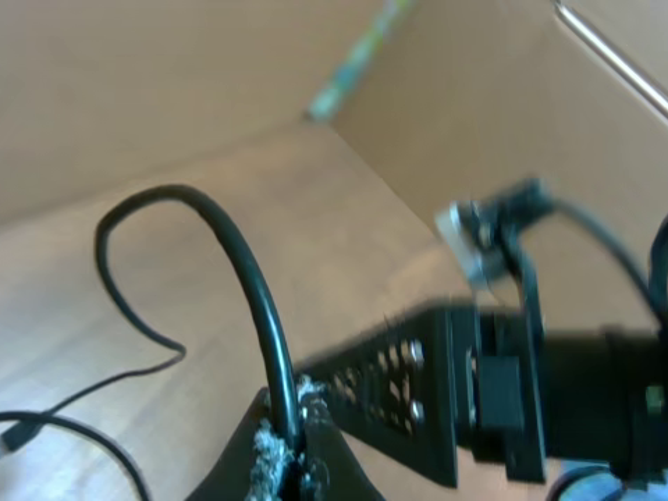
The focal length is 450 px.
Query: How far away from the viewer does the spot at [238, 57] sit? (Unit: inches)
Result: 24.3
Query: is the spot at [365, 208] further away than 70 inches from cam
True or false?
Result: False.
Query: Tell me how far into the scene the spot at [390, 93] sits, measured from the camera. (Unit: inches)
Result: 37.4
Query: What is the depth value of the spot at [285, 113]? (Unit: inches)
Result: 35.4
Query: In this picture, how far from the camera is the spot at [535, 471]? (Unit: inches)
Result: 6.6
Query: The spot at [657, 196] — depth? (Unit: inches)
Result: 30.5
Query: depth from camera for the spot at [547, 404]
(Unit: inches)
Result: 7.5
